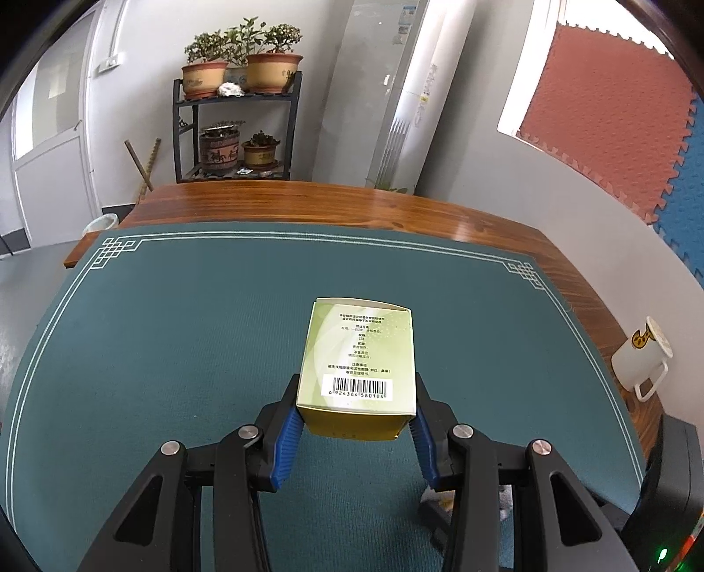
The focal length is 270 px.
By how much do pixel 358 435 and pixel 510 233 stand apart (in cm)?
57.4

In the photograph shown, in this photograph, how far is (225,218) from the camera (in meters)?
0.329

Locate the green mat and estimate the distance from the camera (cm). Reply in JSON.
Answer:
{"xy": [154, 352], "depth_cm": 17.6}

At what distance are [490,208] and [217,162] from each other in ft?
3.788

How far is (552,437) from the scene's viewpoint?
185 millimetres

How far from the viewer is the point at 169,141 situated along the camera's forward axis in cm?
105.5

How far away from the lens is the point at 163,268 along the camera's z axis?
0.791ft

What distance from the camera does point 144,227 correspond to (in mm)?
285

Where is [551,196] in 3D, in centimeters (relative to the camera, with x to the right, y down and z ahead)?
(55.5, -31.4, 57.0)

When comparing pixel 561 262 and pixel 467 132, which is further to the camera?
pixel 467 132

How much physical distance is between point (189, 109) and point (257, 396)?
1.553 m

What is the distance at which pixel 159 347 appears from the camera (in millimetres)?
180

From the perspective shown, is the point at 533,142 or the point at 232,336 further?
the point at 533,142

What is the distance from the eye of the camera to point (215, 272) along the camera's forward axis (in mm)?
252

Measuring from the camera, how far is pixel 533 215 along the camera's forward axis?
64.7 cm

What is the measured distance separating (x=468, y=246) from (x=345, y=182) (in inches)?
34.76

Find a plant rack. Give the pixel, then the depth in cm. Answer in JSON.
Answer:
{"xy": [237, 128], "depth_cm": 97.4}

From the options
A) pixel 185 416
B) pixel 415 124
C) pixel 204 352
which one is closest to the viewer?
pixel 185 416

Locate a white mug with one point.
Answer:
(640, 360)

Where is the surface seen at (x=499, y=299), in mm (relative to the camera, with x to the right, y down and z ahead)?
(185, -11, 315)

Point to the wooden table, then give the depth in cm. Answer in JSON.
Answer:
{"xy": [307, 203], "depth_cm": 39.6}
